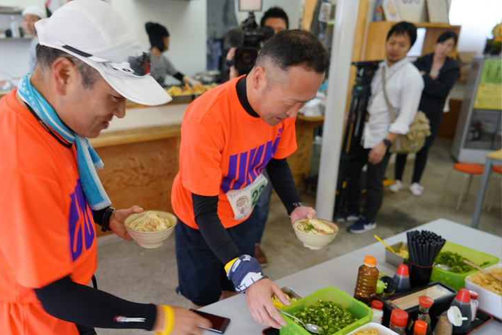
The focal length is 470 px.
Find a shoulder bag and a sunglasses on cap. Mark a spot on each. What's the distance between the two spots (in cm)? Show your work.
Shoulder bag: at (414, 131), depth ≈ 317.3 cm
Sunglasses on cap: at (124, 66), depth ≈ 93.8 cm
Difference in the image plane ≈ 155.3 cm
Depth difference = 317.3 - 93.8 = 223.5 cm
Total distance = √(difference in the image plane² + depth difference²) = √(155.3² + 223.5²) = 272.2 cm
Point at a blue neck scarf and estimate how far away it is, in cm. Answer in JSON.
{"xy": [69, 137], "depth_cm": 101.7}
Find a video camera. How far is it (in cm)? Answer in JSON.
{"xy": [247, 43], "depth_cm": 287.2}
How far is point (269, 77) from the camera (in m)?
1.292
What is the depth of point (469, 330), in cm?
129.8
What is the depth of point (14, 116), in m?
0.931
